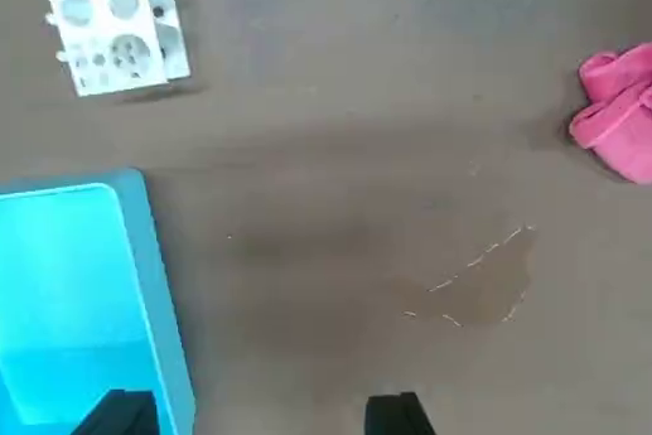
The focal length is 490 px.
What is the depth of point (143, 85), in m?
0.37
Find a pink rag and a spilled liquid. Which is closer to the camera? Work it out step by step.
Pink rag: at (638, 124), depth ~ 43.6 cm
Spilled liquid: at (484, 294), depth ~ 54.3 cm
Depths: 43.6 < 54.3
Answer: pink rag
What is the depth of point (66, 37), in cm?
35.1
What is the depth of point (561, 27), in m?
0.44
